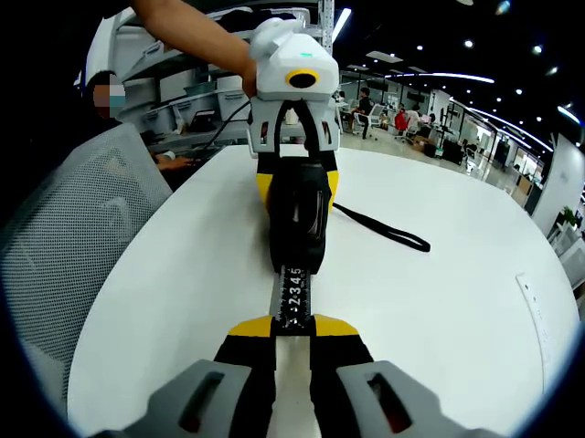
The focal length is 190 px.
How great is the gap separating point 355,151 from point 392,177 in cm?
15.5

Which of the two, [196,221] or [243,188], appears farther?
[243,188]

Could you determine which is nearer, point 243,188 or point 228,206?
point 228,206

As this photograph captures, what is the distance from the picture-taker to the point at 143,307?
126 millimetres

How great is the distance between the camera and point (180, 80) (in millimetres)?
1390

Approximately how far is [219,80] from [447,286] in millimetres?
2805

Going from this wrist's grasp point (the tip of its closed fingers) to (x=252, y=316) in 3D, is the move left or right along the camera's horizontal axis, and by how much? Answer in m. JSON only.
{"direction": "left", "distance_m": 0.038}

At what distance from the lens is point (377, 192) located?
0.301 m

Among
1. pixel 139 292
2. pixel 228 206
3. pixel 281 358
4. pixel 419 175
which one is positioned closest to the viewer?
pixel 281 358

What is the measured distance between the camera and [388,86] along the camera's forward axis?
162.10 inches

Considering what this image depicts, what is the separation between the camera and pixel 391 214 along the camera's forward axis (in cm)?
25.3

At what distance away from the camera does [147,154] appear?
0.784 ft

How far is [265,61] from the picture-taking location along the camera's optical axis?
0.113 meters

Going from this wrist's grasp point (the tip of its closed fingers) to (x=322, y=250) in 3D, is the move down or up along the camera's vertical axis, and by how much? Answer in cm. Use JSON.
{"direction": "up", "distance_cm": 4.1}

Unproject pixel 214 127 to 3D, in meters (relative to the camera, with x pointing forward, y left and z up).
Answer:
(0.972, 0.484, 0.584)

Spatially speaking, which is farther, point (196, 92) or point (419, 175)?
point (196, 92)

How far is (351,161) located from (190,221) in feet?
1.143

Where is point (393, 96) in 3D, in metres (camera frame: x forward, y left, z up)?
(4.236, -2.890, 3.824)

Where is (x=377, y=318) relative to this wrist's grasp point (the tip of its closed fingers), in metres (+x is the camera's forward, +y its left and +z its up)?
(0.012, -0.064, -0.015)

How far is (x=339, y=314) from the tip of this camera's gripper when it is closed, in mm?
37

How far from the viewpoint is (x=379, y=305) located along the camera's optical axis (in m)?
0.147

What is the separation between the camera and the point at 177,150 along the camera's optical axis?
3.712ft

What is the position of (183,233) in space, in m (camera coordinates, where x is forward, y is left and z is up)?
(0.208, 0.137, -0.010)

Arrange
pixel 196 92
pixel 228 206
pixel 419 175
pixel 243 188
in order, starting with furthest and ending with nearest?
pixel 196 92
pixel 419 175
pixel 243 188
pixel 228 206

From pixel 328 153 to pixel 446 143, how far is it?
15.730ft

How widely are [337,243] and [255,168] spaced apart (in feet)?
0.769

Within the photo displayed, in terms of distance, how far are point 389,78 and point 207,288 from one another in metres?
6.496
